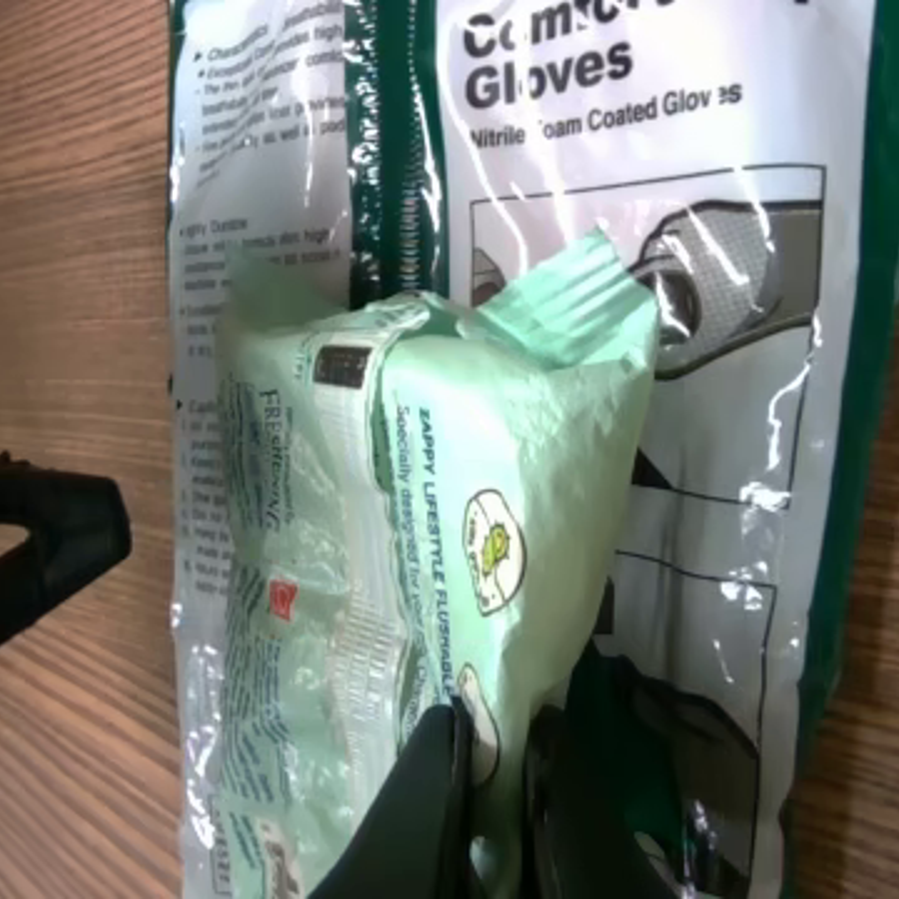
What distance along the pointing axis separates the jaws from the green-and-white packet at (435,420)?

approx. 7 mm

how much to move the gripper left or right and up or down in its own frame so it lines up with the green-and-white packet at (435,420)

left 6 mm / up 38 mm

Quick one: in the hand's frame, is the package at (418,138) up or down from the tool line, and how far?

up 63 mm

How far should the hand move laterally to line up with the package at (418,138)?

left 12 mm

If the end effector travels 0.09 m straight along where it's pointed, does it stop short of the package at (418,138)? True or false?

false

